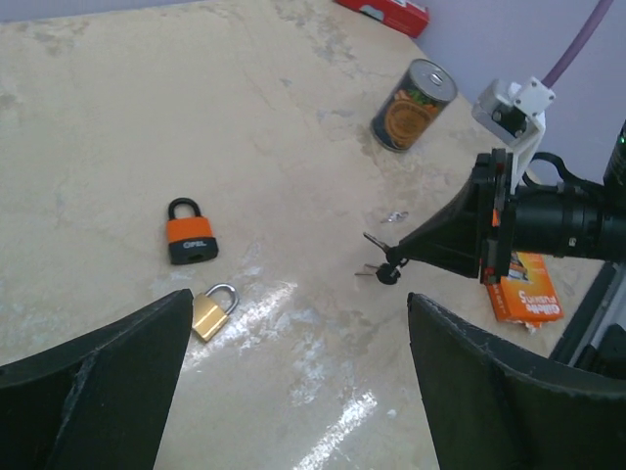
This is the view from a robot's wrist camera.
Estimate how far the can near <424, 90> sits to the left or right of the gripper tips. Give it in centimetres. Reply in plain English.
For the can near <424, 90>: 14.4cm right.
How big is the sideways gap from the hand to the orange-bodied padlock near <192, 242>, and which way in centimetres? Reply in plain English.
My estimate is 11.2cm left.
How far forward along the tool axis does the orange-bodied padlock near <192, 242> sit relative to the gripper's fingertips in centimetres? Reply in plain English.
That'd be 16.0cm.
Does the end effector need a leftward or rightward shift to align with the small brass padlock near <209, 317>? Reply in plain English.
Left.
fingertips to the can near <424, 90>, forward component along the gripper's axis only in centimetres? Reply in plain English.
Approx. 37.6cm.
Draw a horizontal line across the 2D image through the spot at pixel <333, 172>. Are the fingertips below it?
Yes.
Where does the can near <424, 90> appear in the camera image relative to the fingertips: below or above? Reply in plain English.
In the camera image, the can near <424, 90> is above the fingertips.
